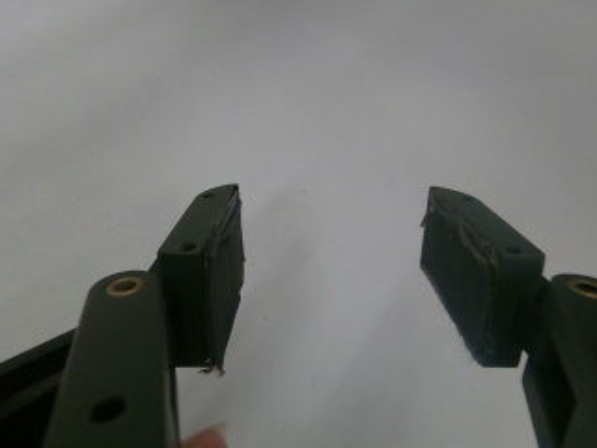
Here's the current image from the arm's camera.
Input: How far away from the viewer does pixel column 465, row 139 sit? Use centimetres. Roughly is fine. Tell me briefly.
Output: The distance between the lens and pixel column 465, row 139 is 21 cm.
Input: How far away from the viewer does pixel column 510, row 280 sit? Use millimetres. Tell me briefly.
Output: Along the camera's viewing axis, pixel column 510, row 280 is 77 mm out.
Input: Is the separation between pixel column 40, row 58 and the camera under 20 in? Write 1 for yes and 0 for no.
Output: 1
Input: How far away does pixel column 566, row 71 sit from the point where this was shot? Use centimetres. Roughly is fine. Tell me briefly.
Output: The z-distance from the camera to pixel column 566, row 71 is 26 cm.
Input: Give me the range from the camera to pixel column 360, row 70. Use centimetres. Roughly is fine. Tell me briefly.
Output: Measured from the camera, pixel column 360, row 70 is 21 cm away.
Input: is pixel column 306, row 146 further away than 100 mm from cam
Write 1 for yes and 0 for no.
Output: 1
